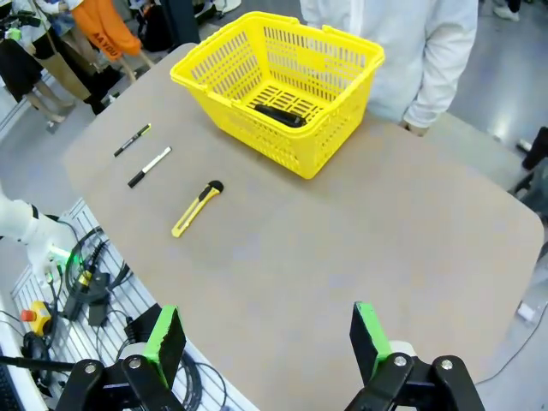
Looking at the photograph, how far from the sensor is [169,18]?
2038 millimetres

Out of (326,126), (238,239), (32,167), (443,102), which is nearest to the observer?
(326,126)

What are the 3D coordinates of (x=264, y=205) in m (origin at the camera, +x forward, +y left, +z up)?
(0.596, 0.019, 0.015)

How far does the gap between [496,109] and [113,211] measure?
7.461 feet

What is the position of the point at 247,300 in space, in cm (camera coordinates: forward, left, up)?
(52.0, 4.5, -15.1)

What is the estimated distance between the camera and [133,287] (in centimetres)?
73.8

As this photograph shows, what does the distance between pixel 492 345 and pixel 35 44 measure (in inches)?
114.07

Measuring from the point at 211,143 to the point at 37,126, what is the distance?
3.397 metres

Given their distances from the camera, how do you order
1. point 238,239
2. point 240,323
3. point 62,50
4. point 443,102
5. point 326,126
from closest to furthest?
point 326,126, point 240,323, point 238,239, point 443,102, point 62,50

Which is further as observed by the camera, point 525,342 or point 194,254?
point 525,342

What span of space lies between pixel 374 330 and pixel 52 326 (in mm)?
939

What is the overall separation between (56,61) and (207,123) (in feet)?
6.806

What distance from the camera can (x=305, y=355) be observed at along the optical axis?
1.508 feet

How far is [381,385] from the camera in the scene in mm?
79

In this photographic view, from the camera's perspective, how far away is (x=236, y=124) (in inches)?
22.75

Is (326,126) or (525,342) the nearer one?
(326,126)

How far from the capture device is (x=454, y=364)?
83 mm

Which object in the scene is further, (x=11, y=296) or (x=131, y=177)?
(x=11, y=296)

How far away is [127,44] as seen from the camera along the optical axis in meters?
2.148

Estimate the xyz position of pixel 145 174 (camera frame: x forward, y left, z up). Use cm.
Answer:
(70.0, 30.9, 9.2)

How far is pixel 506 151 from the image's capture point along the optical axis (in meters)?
1.537

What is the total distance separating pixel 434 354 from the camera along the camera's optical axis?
1.361 feet

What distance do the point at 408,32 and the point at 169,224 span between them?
66.6cm
